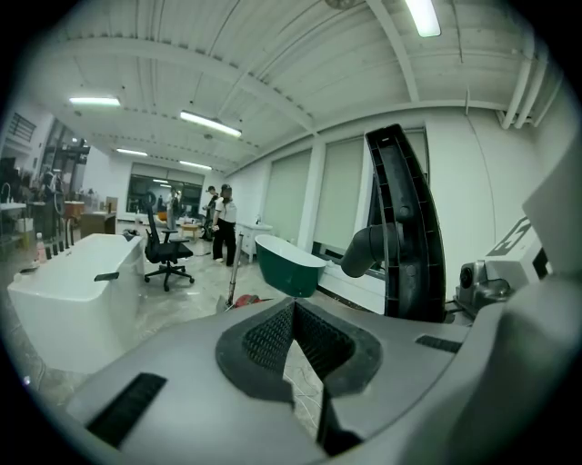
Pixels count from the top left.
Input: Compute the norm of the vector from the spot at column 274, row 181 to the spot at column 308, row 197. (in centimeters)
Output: 143.5 cm
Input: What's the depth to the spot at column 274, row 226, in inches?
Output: 126.5 in
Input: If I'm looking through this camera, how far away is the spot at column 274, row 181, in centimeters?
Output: 337.9 cm
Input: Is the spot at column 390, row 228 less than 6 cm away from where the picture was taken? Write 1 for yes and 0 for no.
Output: 0
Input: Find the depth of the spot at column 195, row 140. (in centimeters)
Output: 293.6 cm
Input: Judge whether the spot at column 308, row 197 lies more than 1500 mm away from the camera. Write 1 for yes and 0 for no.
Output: 1
